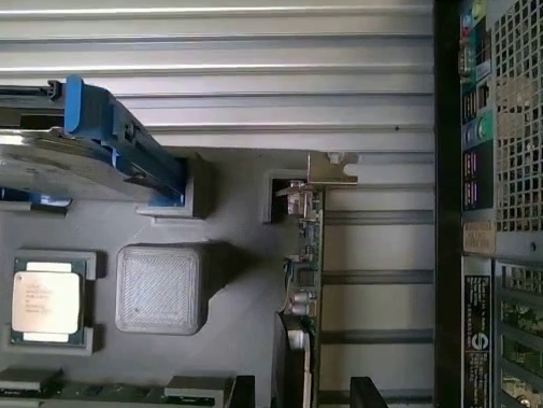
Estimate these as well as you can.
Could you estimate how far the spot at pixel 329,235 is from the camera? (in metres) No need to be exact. 0.28 metres
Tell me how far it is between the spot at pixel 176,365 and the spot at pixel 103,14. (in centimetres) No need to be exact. 24 centimetres
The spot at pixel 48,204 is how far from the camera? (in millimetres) 269 millimetres
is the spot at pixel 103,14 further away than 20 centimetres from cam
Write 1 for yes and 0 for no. 1
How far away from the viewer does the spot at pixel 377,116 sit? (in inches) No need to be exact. 11 inches
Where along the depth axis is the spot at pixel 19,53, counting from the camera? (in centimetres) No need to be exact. 29 centimetres
